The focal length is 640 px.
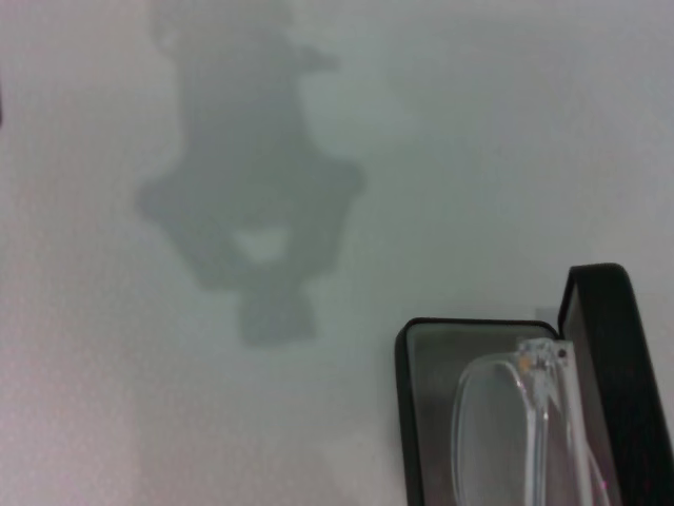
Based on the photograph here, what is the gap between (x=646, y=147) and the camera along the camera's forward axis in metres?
0.32

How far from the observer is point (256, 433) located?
0.23m

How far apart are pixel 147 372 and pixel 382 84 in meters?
0.17

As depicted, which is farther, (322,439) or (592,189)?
(592,189)

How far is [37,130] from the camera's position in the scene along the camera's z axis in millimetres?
262

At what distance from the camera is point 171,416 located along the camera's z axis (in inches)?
9.11

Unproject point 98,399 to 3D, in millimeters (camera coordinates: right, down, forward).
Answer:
(-87, 51, 229)

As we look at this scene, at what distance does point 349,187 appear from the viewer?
0.28 metres

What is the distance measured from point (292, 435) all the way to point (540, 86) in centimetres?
21.1

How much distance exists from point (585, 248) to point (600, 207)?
0.081ft

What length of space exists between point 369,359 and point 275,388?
3.9cm

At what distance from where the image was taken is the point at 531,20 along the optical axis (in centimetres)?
33.7

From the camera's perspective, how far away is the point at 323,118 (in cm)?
29.2

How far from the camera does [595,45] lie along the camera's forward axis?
34.1 cm

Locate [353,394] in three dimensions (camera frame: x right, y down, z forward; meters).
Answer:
(0.004, 0.054, 0.248)

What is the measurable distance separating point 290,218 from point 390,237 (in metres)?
0.04

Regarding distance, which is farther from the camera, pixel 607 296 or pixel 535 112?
pixel 535 112

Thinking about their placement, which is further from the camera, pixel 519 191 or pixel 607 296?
pixel 519 191

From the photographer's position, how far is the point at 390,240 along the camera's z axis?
0.904 ft

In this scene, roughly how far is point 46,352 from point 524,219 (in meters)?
0.20

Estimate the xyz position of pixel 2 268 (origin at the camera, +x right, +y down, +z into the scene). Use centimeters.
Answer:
(-12.6, 0.5, 23.8)
